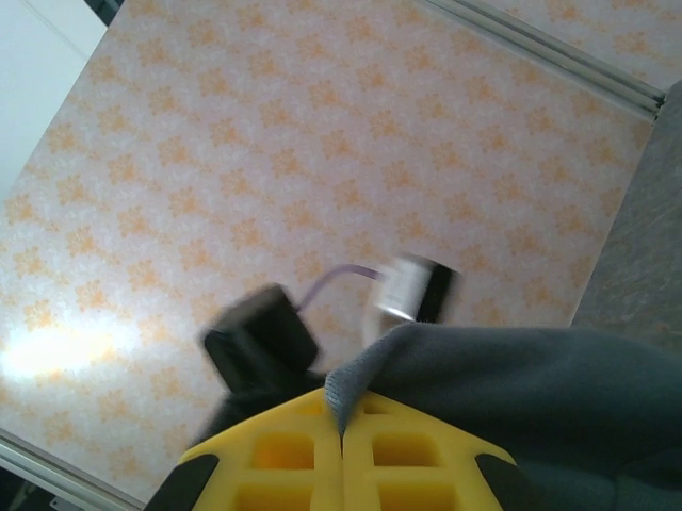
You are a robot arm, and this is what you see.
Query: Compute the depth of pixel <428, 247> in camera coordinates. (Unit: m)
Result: approximately 0.726 m
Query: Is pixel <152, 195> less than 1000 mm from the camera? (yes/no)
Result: yes
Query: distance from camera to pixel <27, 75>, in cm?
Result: approximately 184.6 cm
